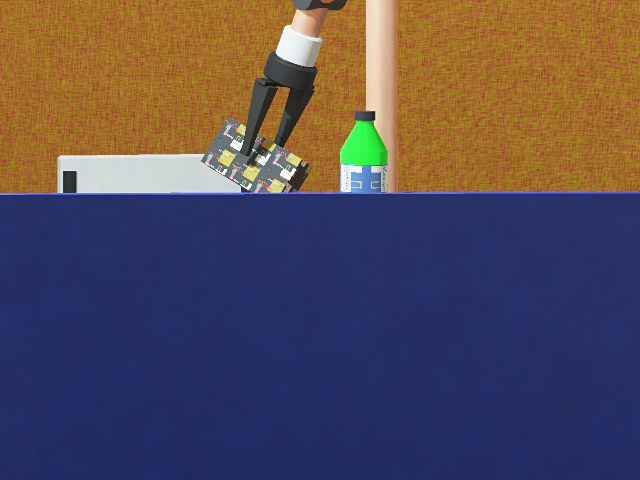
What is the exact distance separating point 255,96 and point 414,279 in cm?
117.8

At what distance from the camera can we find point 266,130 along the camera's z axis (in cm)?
754.5

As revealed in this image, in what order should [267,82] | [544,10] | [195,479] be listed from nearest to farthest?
[195,479], [267,82], [544,10]

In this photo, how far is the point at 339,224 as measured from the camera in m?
2.818

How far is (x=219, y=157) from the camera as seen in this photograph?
405.6 centimetres

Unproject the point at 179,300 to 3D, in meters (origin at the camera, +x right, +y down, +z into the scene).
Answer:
(-0.156, 0.067, 2.791)

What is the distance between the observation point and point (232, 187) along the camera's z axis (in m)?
5.211

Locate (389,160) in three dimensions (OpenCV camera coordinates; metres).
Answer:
(0.103, -0.118, 3.745)

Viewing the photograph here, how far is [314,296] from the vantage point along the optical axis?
2.822 meters

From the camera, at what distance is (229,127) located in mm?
4065

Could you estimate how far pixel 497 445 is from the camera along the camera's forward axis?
288.5cm

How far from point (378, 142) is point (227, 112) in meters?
3.997

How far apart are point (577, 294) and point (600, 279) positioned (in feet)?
0.105

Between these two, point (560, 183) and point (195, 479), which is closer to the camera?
point (195, 479)

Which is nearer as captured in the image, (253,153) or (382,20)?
(382,20)

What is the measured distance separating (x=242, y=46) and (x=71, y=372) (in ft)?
15.851

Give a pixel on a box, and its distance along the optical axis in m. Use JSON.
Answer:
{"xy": [257, 166], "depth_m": 4.016}

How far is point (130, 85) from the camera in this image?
7719mm
